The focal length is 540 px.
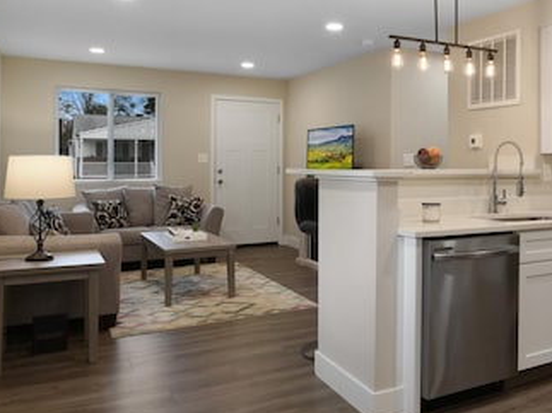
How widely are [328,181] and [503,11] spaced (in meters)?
2.32

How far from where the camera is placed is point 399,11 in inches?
173

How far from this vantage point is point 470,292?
273cm

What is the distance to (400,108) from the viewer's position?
6044mm

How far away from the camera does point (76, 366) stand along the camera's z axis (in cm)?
368

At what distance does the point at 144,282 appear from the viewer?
5939 millimetres

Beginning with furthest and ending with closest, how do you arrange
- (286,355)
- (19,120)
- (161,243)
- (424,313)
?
(19,120)
(161,243)
(286,355)
(424,313)

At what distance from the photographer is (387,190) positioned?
105 inches

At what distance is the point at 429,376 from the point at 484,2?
2.89 meters

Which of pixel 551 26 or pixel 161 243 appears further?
pixel 161 243

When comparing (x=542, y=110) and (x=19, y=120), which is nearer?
(x=542, y=110)

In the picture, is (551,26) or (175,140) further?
(175,140)

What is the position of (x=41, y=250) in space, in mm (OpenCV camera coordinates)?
(-1508, 269, 3921)

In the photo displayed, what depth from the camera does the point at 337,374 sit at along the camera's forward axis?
3067 mm

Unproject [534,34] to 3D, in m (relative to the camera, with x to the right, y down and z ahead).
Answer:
(1.98, -1.32, 3.84)

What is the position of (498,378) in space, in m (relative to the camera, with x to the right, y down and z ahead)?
(1.19, 0.92, 2.85)

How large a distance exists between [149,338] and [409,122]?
144 inches

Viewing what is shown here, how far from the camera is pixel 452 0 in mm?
3984

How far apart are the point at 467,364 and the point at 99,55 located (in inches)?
228

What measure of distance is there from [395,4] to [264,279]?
10.4 ft

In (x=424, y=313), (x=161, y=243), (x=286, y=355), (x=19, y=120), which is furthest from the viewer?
(x=19, y=120)

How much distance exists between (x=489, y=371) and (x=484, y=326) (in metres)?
0.25

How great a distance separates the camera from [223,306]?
4.89 meters
